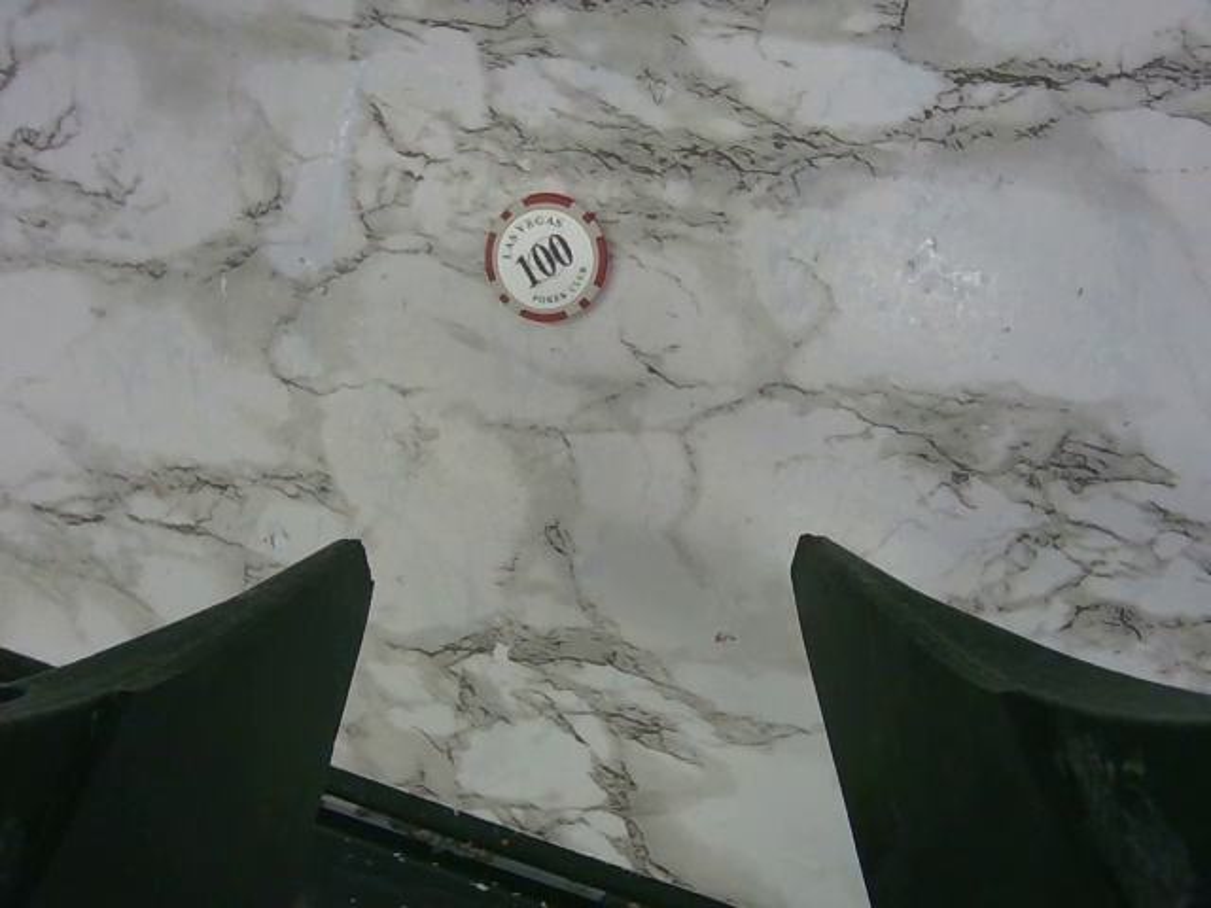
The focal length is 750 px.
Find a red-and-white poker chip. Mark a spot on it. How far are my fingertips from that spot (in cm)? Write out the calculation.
Where the fingertips would meet: at (580, 556), depth ≈ 14.9 cm
Red-and-white poker chip: at (549, 254), depth ≈ 24.1 cm
Forward = object depth − fingertip depth = 24.1 − 14.9 = 9.2 cm
Right of the fingertips ≈ -1.4 cm
Down from the fingertips ≈ -8.5 cm
Total distance = √(forward² + right² + down²) = √(9.2² + (-1.4)² + (-8.5)²) = 12.6 cm
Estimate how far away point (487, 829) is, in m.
0.299
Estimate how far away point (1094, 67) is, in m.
0.217
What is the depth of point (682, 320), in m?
0.246
